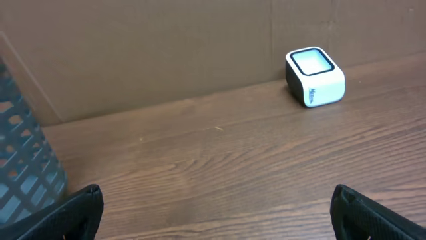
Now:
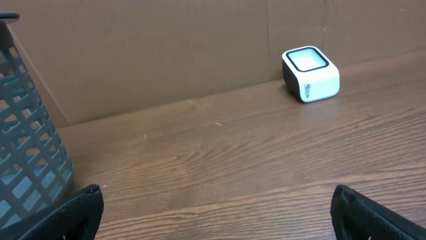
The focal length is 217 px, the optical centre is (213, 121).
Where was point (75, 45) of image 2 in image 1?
[65, 39]
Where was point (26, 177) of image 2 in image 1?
[13, 197]
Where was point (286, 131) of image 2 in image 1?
[289, 140]
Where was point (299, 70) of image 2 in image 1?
[304, 73]
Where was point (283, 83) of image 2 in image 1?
[285, 84]
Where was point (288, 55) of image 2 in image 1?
[292, 56]
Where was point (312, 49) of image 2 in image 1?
[317, 50]
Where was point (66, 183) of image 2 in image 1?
[58, 195]
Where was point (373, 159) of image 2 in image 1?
[381, 176]
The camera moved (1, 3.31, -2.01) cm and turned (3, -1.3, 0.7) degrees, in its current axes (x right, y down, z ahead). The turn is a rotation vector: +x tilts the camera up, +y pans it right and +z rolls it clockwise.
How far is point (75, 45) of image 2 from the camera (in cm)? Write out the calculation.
Match in image 1: (65, 39)
Lens distortion: small
Corrected for the turn = (65, 39) rotated by (-3, 1.3, -0.7) degrees = (74, 55)
Disparity in y = 55 - 45 = 10 px
Pixels from centre = 55 - 121 = -66 px
Depth = (focal length × move down - pixels from centre × move ahead) / disparity = (217 × 3.31 - (-66) × (-2.01)) / 10 = (718.27 - 132.66) / 10 = 585.61 / 10 = 58.6 cm
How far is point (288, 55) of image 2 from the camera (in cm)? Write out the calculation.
Match in image 1: (292, 56)
Lens distortion: small
Corrected for the turn = (292, 56) rotated by (-3, 1.3, -0.7) degrees = (296, 67)
Disparity in y = 67 - 55 = 12 px
Pixels from centre = 67 - 121 = -54 px
Depth = (focal length × move down - pixels from centre × move ahead) / disparity = (217 × 3.31 - (-54) × (-2.01)) / 12 = (718.27 - 108.54) / 12 = 609.73 / 12 = 50.8 cm
